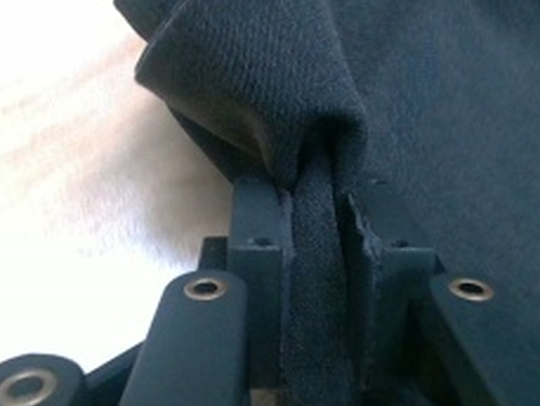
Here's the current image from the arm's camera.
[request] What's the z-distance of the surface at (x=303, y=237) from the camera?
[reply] It's 10 centimeters away.
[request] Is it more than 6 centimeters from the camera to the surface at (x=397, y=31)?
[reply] yes
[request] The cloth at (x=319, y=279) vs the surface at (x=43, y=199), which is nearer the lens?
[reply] It's the cloth at (x=319, y=279).
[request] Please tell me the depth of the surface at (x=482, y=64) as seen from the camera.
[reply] Somewhere near 16 centimeters.
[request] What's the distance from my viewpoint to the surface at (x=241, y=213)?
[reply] Roughly 9 centimeters from the viewpoint.
